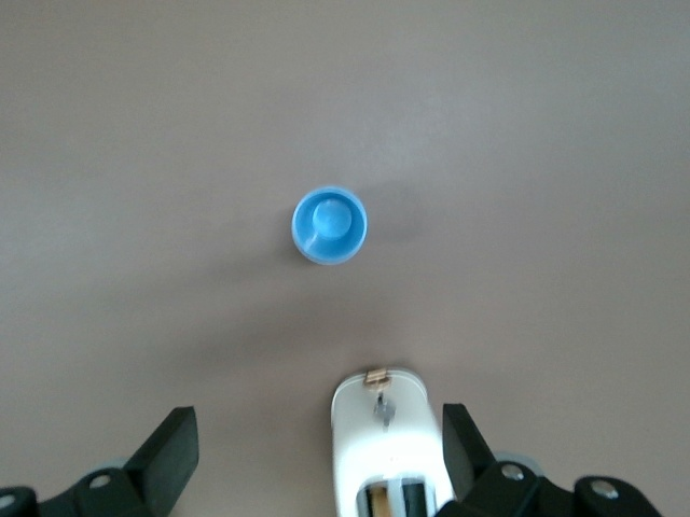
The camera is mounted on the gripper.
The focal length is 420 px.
how far to the toaster at (385,442) from the fingertips
[metres] A rough figure will do. Leave out the unit.
0.32
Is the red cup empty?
The cup is blue, and it looks empty.
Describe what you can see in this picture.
A plain greyish surface is seen from above with a small round container resting on it. Part of a rounded appliance-like object with slots shows at the bottom edge, between two dark gripper fingers. Soft shadows fall across the surface.
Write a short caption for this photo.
A gripper hovers over a plain surface holding a couple of small objects.
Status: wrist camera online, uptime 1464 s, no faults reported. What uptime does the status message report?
The reported uptime is 1464 s.
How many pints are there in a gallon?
There are 8 pints in a gallon.
